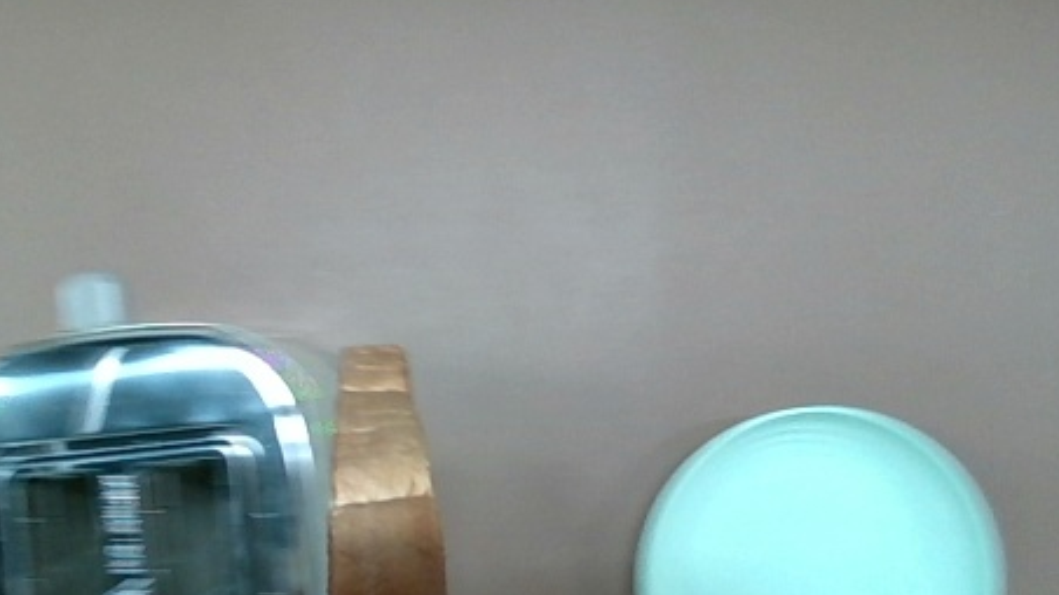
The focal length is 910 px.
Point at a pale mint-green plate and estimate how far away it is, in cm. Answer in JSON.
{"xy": [818, 577], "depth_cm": 52.2}
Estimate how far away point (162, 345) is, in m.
0.36
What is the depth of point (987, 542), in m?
0.50
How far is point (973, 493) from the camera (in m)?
0.50
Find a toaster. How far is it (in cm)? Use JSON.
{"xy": [127, 593], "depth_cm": 36.4}
